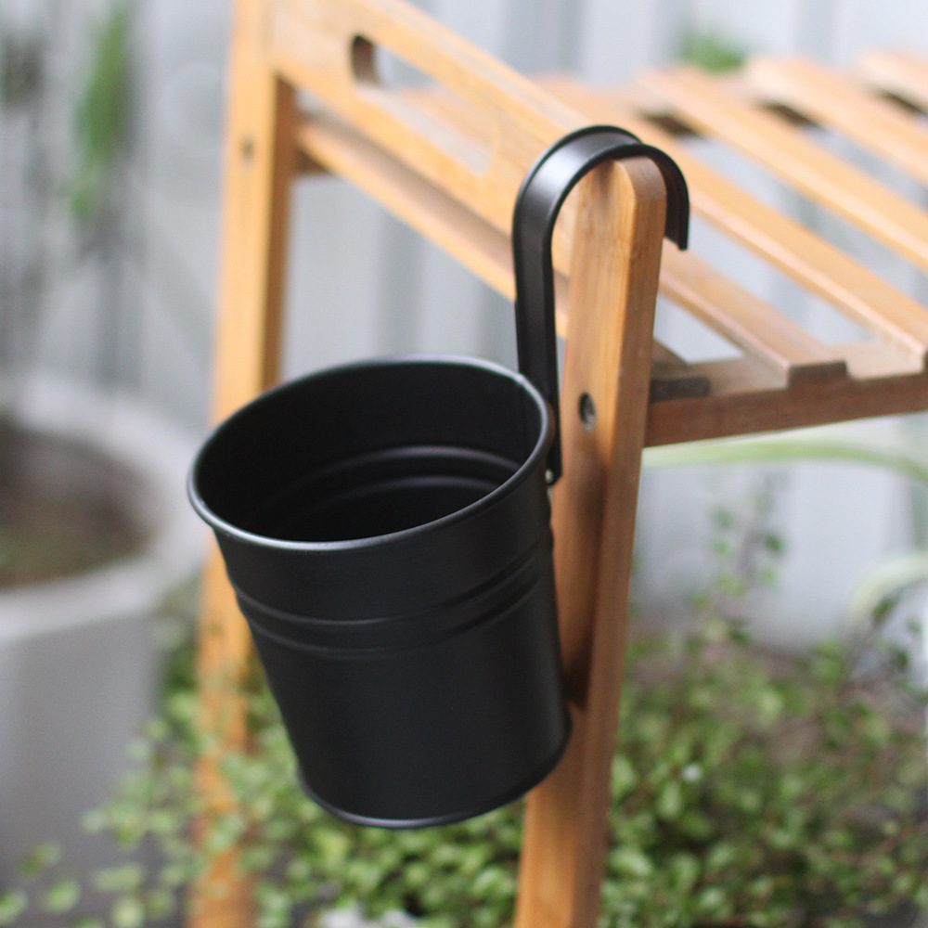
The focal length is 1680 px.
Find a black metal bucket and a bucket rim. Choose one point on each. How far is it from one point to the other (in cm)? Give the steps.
Black metal bucket: at (412, 550), depth ≈ 52.9 cm
Bucket rim: at (398, 534), depth ≈ 52.2 cm
Difference in the image plane ≈ 0.7 cm
Depth difference = 52.9 − 52.2 = 0.7 cm
Straight-line distance = √(difference in the image plane² + depth difference²) = √(0.7² + 0.7²) = 1.0 cm
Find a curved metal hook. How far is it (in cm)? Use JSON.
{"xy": [540, 234], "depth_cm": 54.5}
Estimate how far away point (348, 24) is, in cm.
68.4
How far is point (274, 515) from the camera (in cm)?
63.3
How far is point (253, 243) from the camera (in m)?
0.799
